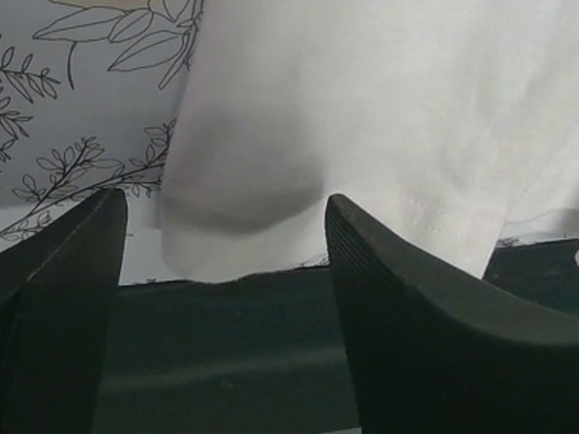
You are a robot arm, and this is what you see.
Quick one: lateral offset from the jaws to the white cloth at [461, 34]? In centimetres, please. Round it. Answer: 6 centimetres right
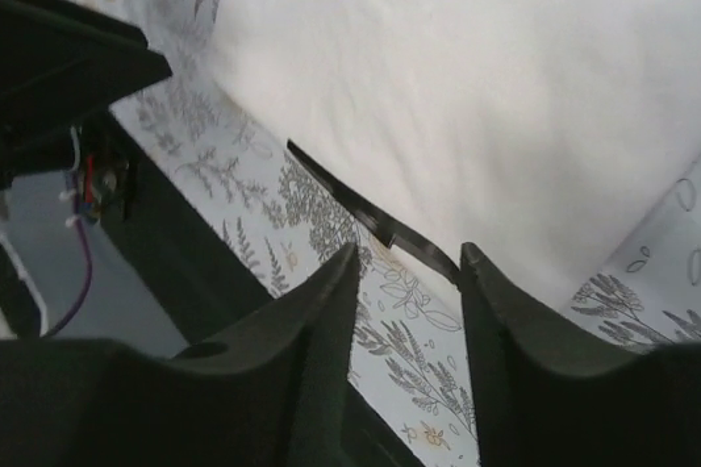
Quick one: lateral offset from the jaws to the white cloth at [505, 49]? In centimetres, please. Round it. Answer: 4 centimetres right
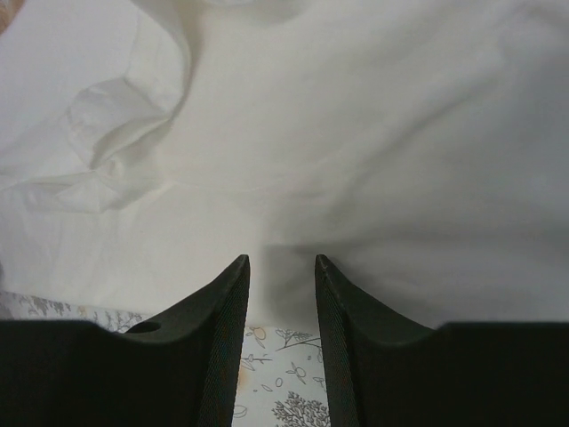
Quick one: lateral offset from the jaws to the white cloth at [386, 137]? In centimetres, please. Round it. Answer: 4 centimetres right
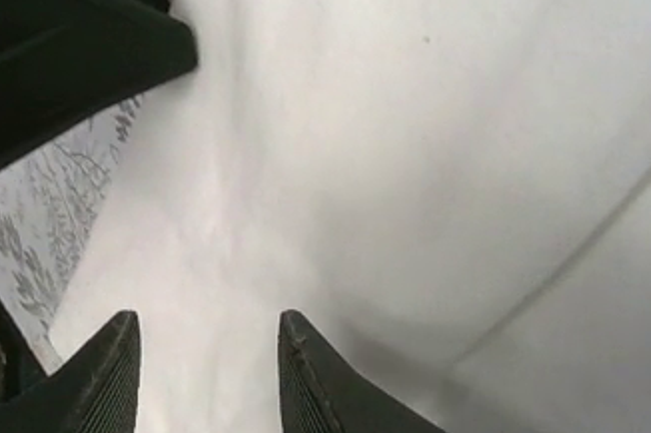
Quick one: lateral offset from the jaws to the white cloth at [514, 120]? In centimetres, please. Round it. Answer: 5 centimetres right
